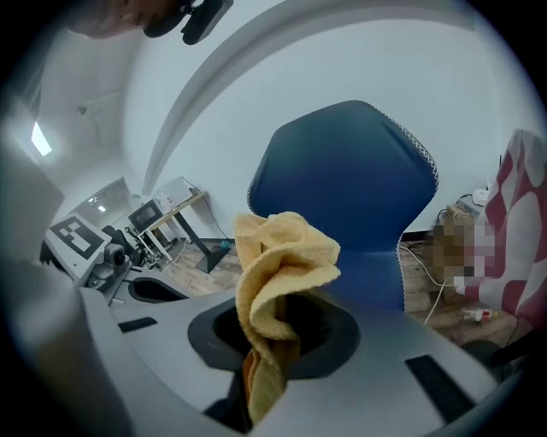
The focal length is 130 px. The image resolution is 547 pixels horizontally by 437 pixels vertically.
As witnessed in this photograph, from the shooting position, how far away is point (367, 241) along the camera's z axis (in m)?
0.29

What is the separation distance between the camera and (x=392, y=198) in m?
0.21

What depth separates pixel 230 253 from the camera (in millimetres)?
1354

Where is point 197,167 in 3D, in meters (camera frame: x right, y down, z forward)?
(-0.727, -0.475, 1.040)

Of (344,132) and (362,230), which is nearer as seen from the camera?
(344,132)

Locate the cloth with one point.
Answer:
(279, 294)

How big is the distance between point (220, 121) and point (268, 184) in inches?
29.49

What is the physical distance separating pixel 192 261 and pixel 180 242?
3.981ft

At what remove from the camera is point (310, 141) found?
26.7cm

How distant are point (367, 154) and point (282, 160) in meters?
0.20

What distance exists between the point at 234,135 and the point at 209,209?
2.847ft

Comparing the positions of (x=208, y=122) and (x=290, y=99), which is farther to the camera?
(x=208, y=122)

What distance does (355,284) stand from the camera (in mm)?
265

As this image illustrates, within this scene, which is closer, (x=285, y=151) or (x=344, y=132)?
(x=344, y=132)

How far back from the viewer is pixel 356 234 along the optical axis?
0.30m

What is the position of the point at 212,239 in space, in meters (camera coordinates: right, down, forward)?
(-0.902, 0.289, 1.693)

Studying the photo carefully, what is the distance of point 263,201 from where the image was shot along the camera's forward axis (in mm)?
376

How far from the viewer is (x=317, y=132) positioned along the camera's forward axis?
0.831 ft
